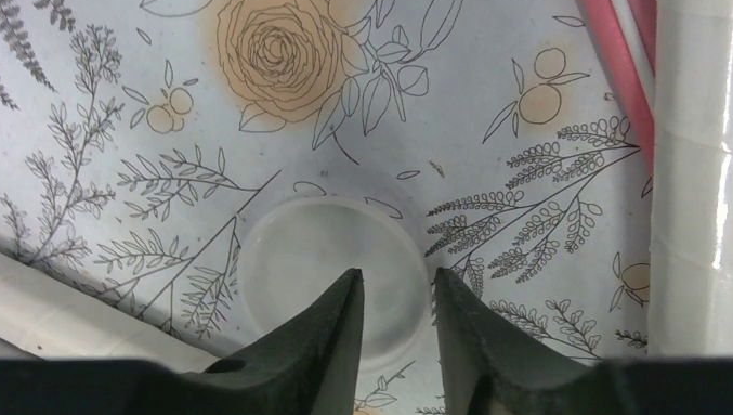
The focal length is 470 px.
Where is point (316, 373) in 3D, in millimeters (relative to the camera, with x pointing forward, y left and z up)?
(77, 8, -27)

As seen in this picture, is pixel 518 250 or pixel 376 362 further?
pixel 376 362

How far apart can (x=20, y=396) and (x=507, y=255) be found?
0.421 ft

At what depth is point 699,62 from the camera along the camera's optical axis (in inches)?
3.37

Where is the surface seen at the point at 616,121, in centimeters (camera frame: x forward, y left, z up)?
(12.4, -6.9, 2.4)

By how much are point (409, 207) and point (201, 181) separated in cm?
7.1

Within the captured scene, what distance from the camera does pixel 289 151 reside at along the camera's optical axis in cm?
15.1

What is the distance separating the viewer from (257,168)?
0.510ft

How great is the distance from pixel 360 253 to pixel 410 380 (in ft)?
0.17

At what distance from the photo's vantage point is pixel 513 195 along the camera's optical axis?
137 mm

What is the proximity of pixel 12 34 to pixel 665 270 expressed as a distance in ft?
0.68

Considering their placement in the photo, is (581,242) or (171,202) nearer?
(581,242)

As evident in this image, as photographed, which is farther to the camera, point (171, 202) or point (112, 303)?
point (112, 303)

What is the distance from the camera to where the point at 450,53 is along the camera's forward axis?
0.427ft

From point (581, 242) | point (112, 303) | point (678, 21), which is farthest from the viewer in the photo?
point (112, 303)

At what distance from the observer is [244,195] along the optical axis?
16.0 cm

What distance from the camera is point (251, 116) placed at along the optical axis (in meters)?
0.15

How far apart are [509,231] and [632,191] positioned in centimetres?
3.7

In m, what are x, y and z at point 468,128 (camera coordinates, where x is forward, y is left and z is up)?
(0.135, -0.030, 0.023)

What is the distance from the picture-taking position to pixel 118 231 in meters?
0.18

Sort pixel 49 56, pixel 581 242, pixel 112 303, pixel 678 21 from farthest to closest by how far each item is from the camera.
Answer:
pixel 112 303 > pixel 49 56 > pixel 581 242 > pixel 678 21

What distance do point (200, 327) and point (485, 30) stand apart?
0.473 feet

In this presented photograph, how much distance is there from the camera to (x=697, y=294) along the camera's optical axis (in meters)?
0.10
